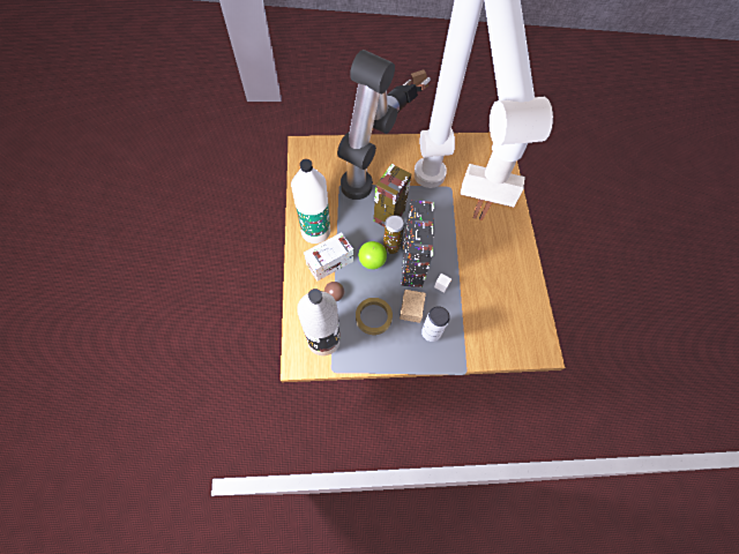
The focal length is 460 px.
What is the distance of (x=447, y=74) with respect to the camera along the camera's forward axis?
109.9 centimetres

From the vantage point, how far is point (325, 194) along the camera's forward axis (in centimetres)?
118.8

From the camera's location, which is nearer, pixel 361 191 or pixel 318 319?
pixel 318 319

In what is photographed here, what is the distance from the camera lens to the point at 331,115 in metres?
2.648

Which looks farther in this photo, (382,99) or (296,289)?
(296,289)

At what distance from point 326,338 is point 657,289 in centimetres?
188.6

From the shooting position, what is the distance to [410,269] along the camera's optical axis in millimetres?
1217

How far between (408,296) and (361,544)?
1.087 meters

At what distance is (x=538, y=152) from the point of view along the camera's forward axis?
257.5cm

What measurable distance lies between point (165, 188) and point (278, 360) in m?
1.122

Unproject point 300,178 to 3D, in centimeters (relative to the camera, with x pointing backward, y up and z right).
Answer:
(-113.1, 24.2, -16.8)

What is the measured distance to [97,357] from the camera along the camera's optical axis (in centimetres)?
202.2

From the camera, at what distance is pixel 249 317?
2.118 metres

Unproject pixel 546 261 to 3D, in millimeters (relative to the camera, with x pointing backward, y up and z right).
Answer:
(-2286, 77, 877)

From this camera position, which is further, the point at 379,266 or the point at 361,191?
the point at 361,191

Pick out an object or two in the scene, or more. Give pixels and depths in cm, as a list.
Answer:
- box [392,194]: 123.3 cm
- bottle [312,203]: 118.1 cm
- can [435,323]: 112.9 cm

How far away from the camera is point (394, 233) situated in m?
1.248

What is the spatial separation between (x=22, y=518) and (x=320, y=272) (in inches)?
62.03
